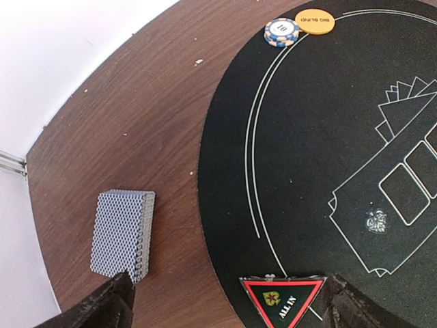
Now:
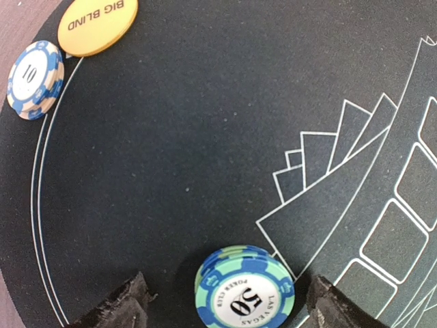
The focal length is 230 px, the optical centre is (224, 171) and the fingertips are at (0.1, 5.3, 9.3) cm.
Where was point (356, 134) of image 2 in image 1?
[420, 89]
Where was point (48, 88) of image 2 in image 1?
[294, 36]
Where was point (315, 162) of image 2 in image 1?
[402, 93]
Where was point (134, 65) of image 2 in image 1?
[333, 43]
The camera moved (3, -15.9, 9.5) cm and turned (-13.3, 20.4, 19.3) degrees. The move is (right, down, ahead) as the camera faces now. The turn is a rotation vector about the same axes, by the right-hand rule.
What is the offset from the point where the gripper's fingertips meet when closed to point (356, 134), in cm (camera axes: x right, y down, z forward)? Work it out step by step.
Same point in image 1: (420, 89)
Lens distortion: too large to triangulate
Depth ≈ 9.4 cm
Right of the camera ≈ 6.1 cm
Down from the camera ≈ -1.7 cm
From the fingertips = (right, down, depth) - fingertips = (6.1, -1.7, 9.4) - (0.1, 5.3, 9.3) = (6.0, -7.0, 0.1) cm
Between the fingers? no
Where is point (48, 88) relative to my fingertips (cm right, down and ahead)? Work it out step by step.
Same point in image 1: (294, 36)
Lens distortion: too large to triangulate
Depth ≈ 8.4 cm
Right of the camera ≈ -8.5 cm
Down from the camera ≈ -4.0 cm
From the fingertips = (right, down, depth) - fingertips = (-8.5, -4.0, 8.4) - (0.1, 5.3, 9.3) = (-8.6, -9.3, -0.9) cm
Between the fingers? no
